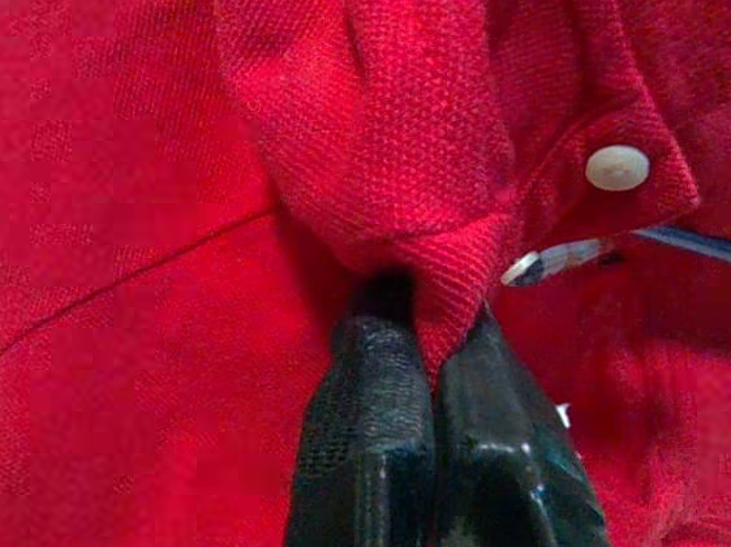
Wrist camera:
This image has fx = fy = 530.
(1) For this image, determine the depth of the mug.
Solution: Not found.
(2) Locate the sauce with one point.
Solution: Sauce not found.
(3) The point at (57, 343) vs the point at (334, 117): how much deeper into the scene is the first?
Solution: 3.2 centimeters.
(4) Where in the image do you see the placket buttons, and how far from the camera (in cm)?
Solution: (615, 166), 8.2 centimeters
